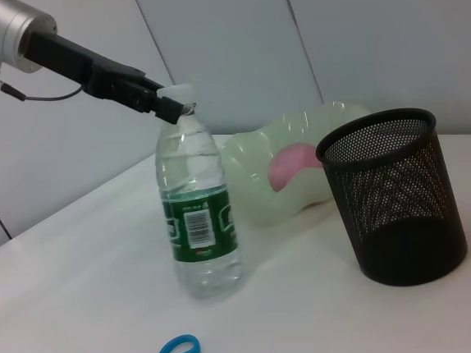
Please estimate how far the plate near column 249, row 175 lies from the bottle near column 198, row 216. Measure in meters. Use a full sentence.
As the crow flies, the plate near column 249, row 175 to the bottle near column 198, row 216 is 0.221m.
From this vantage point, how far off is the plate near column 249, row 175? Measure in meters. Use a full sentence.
In this image, the depth of the plate near column 249, row 175 is roughly 0.633m.
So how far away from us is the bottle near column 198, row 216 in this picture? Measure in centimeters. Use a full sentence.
The bottle near column 198, row 216 has a depth from the camera of 42.2cm.
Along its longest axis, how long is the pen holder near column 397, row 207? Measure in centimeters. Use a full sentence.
The longest measurement of the pen holder near column 397, row 207 is around 13.0cm.
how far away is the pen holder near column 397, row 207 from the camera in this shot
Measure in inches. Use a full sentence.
The depth of the pen holder near column 397, row 207 is 13.3in.
